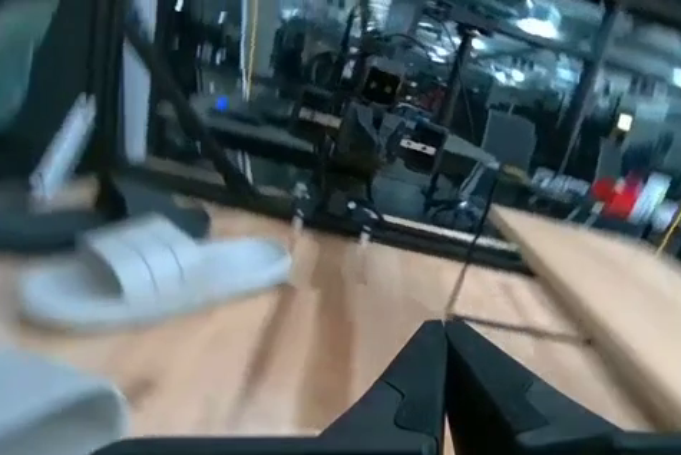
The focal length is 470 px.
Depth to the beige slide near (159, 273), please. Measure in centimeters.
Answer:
39.5 cm
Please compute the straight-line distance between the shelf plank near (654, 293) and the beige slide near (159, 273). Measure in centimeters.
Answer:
40.8 cm
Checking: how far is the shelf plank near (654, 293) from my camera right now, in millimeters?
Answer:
364 mm
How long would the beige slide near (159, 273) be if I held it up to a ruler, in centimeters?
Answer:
23.8 cm
